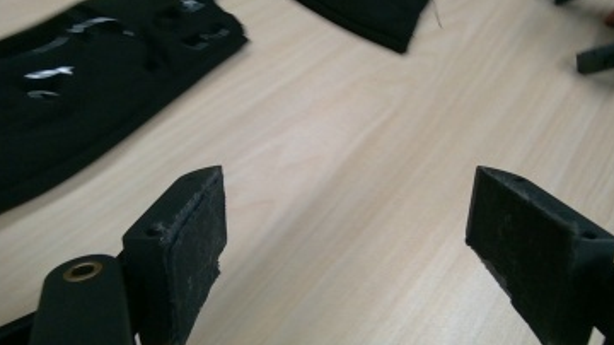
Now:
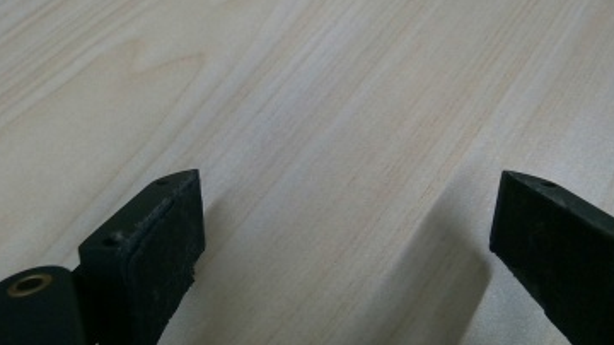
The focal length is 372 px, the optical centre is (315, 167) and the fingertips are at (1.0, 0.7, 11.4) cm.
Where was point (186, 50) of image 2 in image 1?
[264, 197]
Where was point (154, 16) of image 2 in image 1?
[245, 171]
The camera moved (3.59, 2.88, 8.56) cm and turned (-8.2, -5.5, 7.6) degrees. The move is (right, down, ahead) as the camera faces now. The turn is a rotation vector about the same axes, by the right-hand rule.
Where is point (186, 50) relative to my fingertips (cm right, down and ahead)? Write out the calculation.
Same point in image 1: (264, 197)
Lens distortion: small
Without the rotation = (264, 197) rotated by (8.2, 5.5, -7.6) degrees = (301, 148)
Disparity in x = 301 − 186 = 115 px
Pixels from centre = 301 − 315 = -14 px
Depth = (focal length × move right − pixels from centre × move ahead) / disparity = (372 × 3.59 − (-14) × 8.56) / 115 = (1335.48 − (-119.84)) / 115 = 1455.32 / 115 = 12.7 cm
Right of the camera = (x − centre x) × depth / focal length = (186 − 315) × 12.7 / 372 = -4.4 cm
Down from the camera = (y − centre y) × depth / focal length = (50 − 167) × 12.7 / 372 = -4.0 cm
From the fingertips = (right, down, depth) − fingertips = (-4.4, -4.0, 12.7) − (1.0, 0.7, 11.4) = (-5.4, -4.7, 1.3) cm
Between the fingers? no
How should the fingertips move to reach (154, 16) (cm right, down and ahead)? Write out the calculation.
Same point in image 1: (245, 171)
Lens distortion: small
Without the rotation = (245, 171) rotated by (8.2, 5.5, -7.6) degrees = (279, 125)
Disparity in x = 279 − 154 = 125 px
Pixels from centre = 279 − 315 = -36 px
Depth = (focal length × move right − pixels from centre × move ahead) / disparity = (372 × 3.59 − (-36) × 8.56) / 125 = (1335.48 − (-308.16)) / 125 = 1643.64 / 125 = 13.1 cm
Right of the camera = (x − centre x) × depth / focal length = (154 − 315) × 13.1 / 372 = -5.7 cm
Down from the camera = (y − centre y) × depth / focal length = (16 − 167) × 13.1 / 372 = -5.3 cm
From the fingertips = (right, down, depth) − fingertips = (-5.7, -5.3, 13.1) − (1.0, 0.7, 11.4) = (-6.7, -6.0, 1.7) cm
Between the fingers? no
